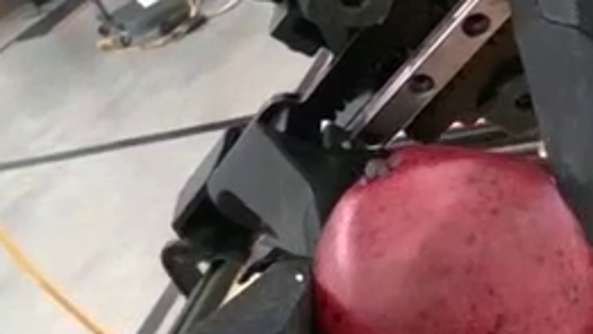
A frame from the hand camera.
Estimate the real-world distance between the spot at pixel x=37, y=55 and the spot at pixel x=314, y=326.
A) 3.4 meters
B) 2.0 meters
C) 5.8 meters
-> C
10 meters: is the spot at pixel x=173, y=19 farther than that from the camera?
A) Yes
B) No
-> B
What is the distance between the camera and the spot at pixel x=146, y=62?
A) 4.4 meters
B) 2.3 meters
-> A
is the spot at pixel x=114, y=310 further away than 3.4 meters from cam
A) Yes
B) No
-> B
How much greater is the camera distance to the spot at pixel x=130, y=73 than to the spot at pixel x=535, y=326?
A) 4.3 meters
B) 2.0 meters
-> A
Is the gap between the camera and the spot at pixel x=37, y=55 smaller than 10 meters?
A) Yes
B) No
-> A
